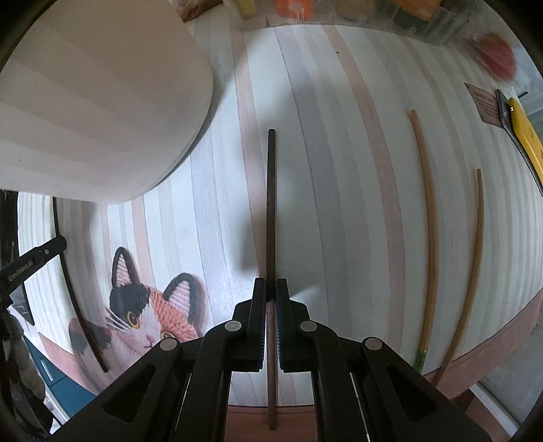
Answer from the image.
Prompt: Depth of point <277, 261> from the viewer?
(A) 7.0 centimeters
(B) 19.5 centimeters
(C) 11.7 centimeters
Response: C

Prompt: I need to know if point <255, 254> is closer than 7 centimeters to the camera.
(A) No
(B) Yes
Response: A

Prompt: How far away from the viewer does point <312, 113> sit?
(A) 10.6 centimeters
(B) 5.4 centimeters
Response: A

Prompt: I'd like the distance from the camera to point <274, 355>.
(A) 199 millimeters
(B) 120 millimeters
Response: B

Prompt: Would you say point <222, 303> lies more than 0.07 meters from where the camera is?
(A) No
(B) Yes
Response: B

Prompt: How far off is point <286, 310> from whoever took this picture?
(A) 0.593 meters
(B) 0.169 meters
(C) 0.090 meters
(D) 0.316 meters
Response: C

